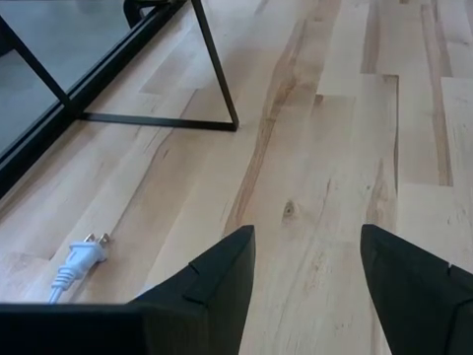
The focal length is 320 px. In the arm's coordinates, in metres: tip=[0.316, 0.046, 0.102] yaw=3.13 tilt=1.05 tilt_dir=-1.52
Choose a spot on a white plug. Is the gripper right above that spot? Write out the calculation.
White plug: pixel (88, 252)
Going straight down, the gripper lands at: (318, 331)
Offset right in the picture ~ -0.165 m
Offset up in the picture ~ 0.053 m
Picture right, in the arm's axes = (cos(yaw), sin(yaw)) = (cos(3.13), sin(3.13)) = (-1.000, 0.012)
Picture up, in the arm's axes = (-sin(yaw), cos(yaw)) = (-0.012, -1.000)
Move = offset right * picture right + offset up * picture up = -0.165 * (-1.000, 0.012) + 0.053 * (-0.012, -1.000) = (0.164, -0.055) m
New position = tip + move = (0.316, 0.046) + (0.164, -0.055) = (0.480, -0.009) m
Length of the move = sqrt(0.164**2 + (-0.055)**2) = 0.173 m
Lined up (within 0.02 m)? 0.173 >= 0.02, so no
